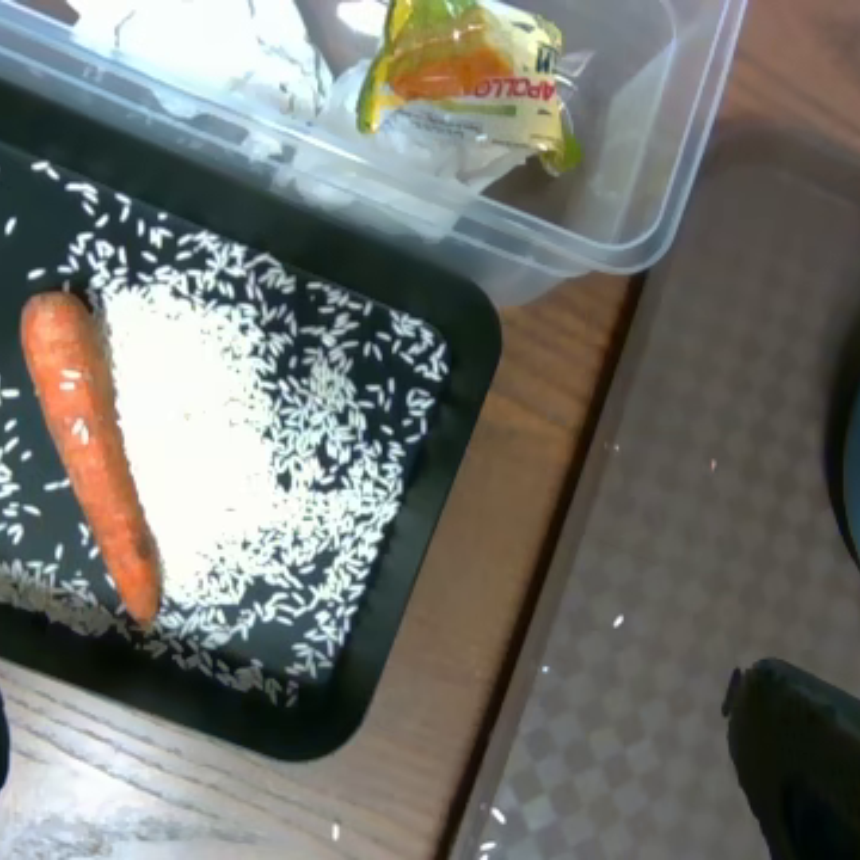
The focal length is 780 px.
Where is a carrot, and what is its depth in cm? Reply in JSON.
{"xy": [89, 455], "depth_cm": 28.4}
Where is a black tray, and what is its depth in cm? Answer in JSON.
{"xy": [364, 648], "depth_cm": 30.1}
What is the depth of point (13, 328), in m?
0.31
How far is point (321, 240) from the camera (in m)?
0.31
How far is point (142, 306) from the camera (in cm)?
31.4
